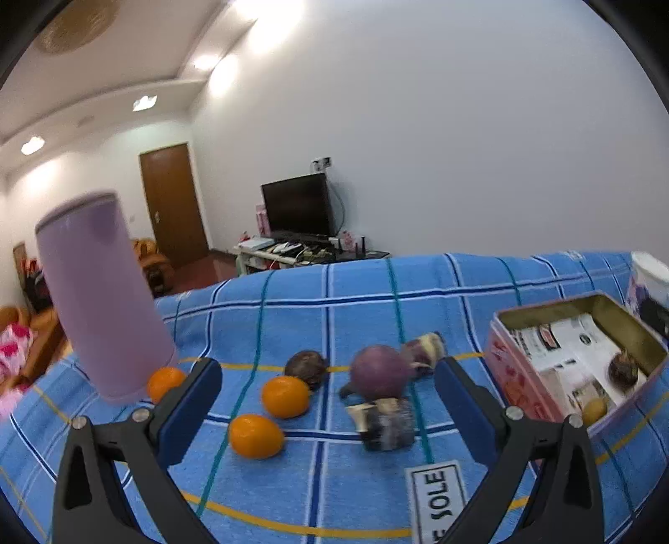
Prompt: Which of the dark brown fruit at x=307, y=368 or the round purple fruit at x=378, y=372 is the shorter distance from the camera?
Response: The round purple fruit

Prompt: Say the depth of point x=373, y=439. Round it.
Response: 0.14 m

Prompt: Using depth, how far is the round purple fruit at x=378, y=372 from the blue checked cloth at x=334, y=481? Round it.
Response: 0.09 m

Prompt: Figure out whether the blue checked cloth at x=334, y=481 or point x=172, y=290 is nearer the camera.
Response: The blue checked cloth at x=334, y=481

Prompt: Distance of the dark brown fruit at x=307, y=368 relative to point x=172, y=290? Round it.
Response: 3.32 m

